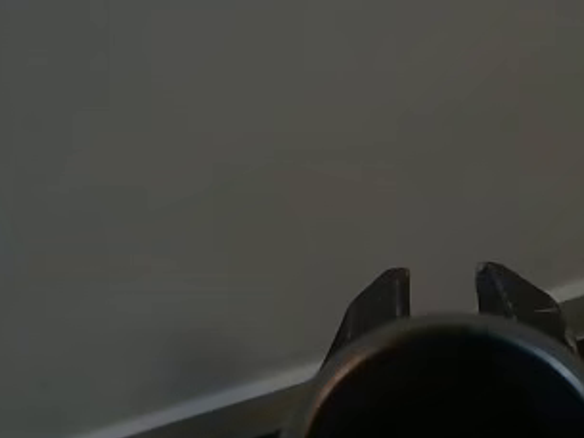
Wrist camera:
Who's closer to the camera, the spot at pixel (286, 352) or the spot at pixel (313, 100)?

spot at pixel (313, 100)

how far is the spot at pixel (466, 132) from the spot at pixel (313, 100) in real life
Use cm. Number only.

11.1

Camera distance of the spot at pixel (115, 427) (cm)? Number only.

76.4

Compared to the spot at pixel (466, 132), how much farther from the lens is the spot at pixel (94, 312) (cm)? Number only.

10.3

